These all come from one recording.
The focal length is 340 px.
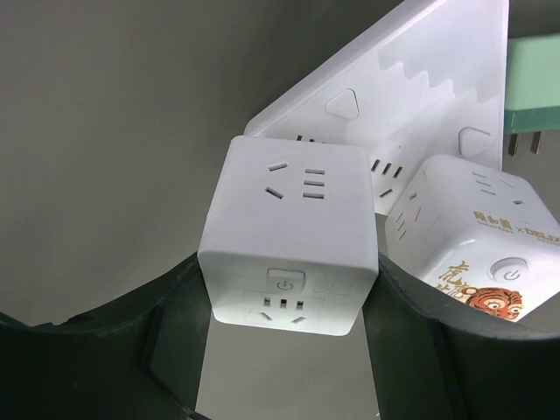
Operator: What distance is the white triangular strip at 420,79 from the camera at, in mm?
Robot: 145 millimeters
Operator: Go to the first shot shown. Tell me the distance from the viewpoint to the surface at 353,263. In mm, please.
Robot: 107 millimeters
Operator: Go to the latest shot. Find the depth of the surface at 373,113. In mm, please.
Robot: 154 millimeters
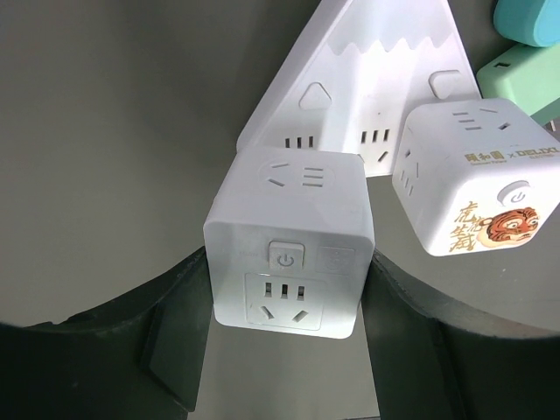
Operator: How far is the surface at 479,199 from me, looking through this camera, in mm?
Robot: 141 millimeters
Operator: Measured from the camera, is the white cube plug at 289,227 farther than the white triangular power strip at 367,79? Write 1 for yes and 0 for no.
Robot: 0
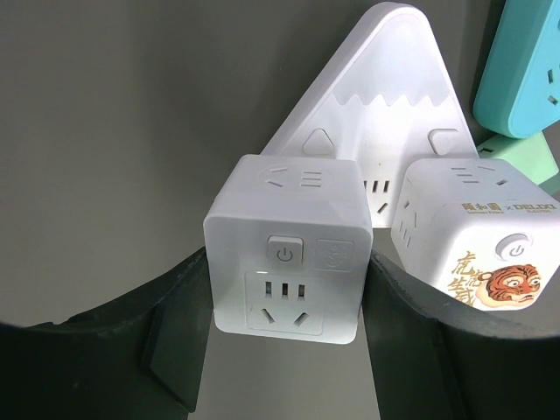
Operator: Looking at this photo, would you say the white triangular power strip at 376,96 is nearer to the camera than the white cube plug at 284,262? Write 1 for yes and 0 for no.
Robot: 0
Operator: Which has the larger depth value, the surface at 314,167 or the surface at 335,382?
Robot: The surface at 335,382
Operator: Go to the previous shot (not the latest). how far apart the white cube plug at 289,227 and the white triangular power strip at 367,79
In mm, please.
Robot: 94 millimeters
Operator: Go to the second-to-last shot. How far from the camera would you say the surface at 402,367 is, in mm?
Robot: 90 millimeters
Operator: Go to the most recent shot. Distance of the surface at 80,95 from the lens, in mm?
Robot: 191 millimeters
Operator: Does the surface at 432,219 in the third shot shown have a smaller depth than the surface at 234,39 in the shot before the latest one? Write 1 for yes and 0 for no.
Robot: 1
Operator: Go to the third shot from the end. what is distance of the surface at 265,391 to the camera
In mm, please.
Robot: 315 millimeters
